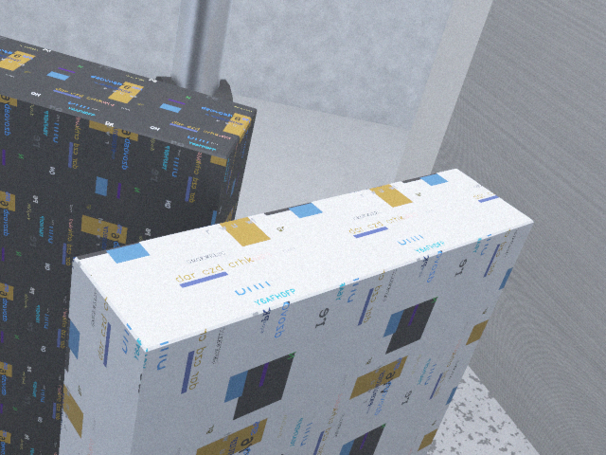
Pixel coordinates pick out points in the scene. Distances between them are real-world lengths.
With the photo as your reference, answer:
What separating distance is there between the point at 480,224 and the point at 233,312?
14.2 cm

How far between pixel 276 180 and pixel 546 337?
5.937 ft

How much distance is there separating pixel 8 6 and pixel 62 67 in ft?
9.109

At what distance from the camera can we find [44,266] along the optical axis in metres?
0.345

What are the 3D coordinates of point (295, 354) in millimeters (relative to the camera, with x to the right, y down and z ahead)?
(-3, 49, 289)

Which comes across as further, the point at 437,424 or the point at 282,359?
the point at 437,424

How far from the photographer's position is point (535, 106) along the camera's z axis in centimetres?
75.3

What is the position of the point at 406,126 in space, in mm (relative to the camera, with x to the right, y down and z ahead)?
(429, -418, 3110)

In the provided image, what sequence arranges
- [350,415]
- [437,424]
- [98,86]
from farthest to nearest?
1. [437,424]
2. [350,415]
3. [98,86]

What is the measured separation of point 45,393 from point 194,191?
6.09 inches

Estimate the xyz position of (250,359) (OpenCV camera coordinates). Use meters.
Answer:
(-0.019, 0.048, 0.271)

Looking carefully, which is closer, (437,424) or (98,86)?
(98,86)

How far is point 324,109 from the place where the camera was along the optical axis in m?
3.063

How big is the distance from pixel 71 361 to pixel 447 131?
669 millimetres

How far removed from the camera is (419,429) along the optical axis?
0.420 m

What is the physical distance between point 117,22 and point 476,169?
232.0cm

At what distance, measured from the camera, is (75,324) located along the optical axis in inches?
10.72

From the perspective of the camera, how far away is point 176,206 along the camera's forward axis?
0.315 metres

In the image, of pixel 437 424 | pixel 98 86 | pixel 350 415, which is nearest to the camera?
pixel 98 86

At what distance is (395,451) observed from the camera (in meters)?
0.415

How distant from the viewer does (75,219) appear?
0.328m

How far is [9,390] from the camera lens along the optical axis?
39.1 centimetres
